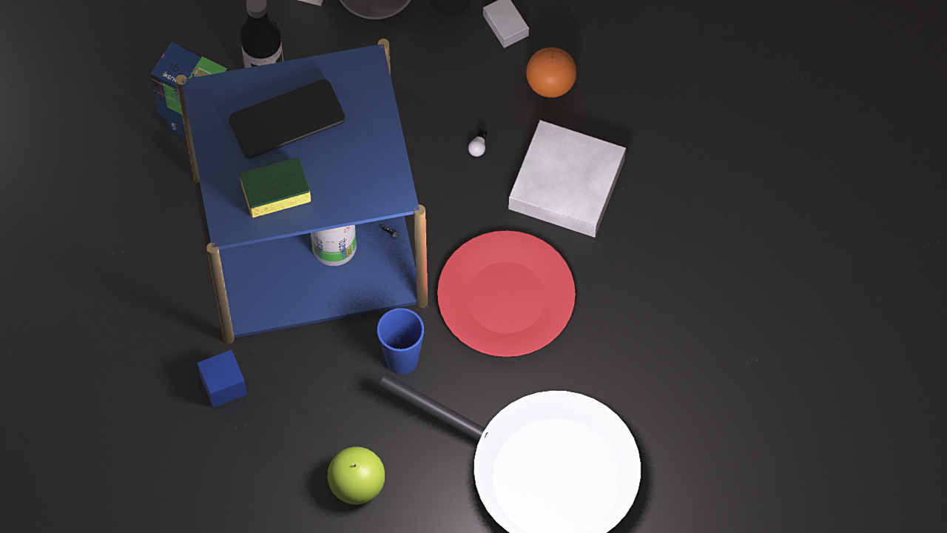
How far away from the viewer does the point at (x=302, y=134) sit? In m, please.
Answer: About 4.28 m from the camera.
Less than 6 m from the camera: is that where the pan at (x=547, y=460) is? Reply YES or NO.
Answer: YES
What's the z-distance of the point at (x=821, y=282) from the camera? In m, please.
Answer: About 4.55 m.
